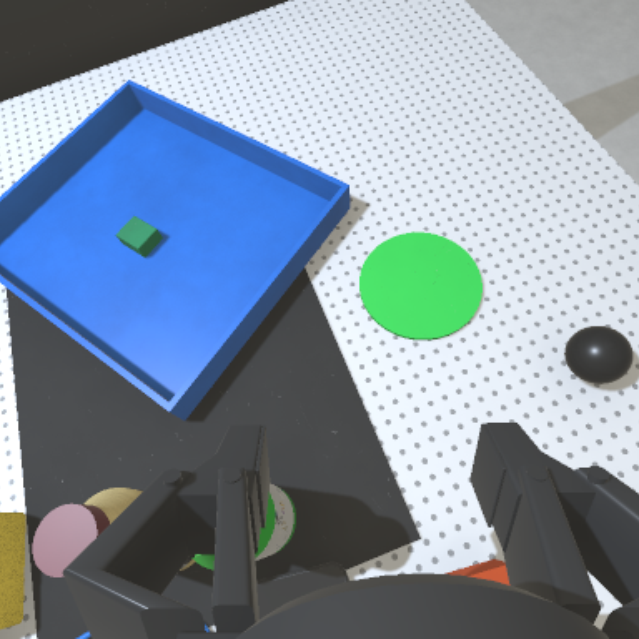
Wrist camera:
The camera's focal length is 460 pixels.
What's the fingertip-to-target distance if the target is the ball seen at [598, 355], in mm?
Measured from the fingertips, the ball seen at [598, 355] is 255 mm away.
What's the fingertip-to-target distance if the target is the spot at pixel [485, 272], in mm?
Measured from the fingertips, the spot at pixel [485, 272] is 300 mm away.
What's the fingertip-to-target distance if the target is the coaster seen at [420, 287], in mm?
Measured from the fingertips, the coaster seen at [420, 287] is 272 mm away.
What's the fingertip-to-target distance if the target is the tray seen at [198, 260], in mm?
Measured from the fingertips, the tray seen at [198, 260] is 323 mm away.
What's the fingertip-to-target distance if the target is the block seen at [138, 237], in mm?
Measured from the fingertips, the block seen at [138, 237] is 351 mm away.
